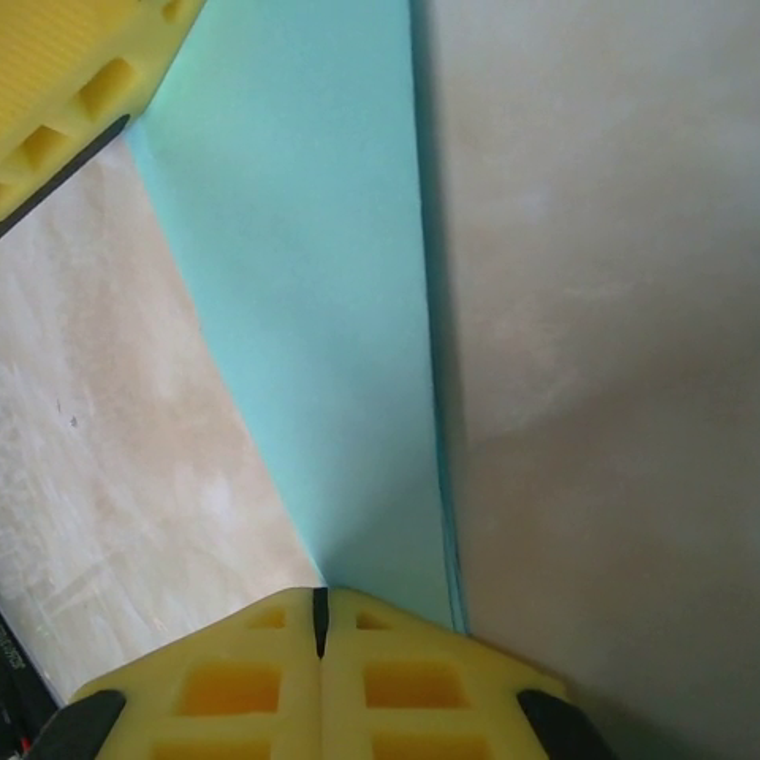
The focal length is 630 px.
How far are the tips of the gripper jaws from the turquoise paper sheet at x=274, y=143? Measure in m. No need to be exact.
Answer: Roughly 0.07 m
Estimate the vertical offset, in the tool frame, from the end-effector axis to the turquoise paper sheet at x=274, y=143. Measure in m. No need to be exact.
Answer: 0.07 m up
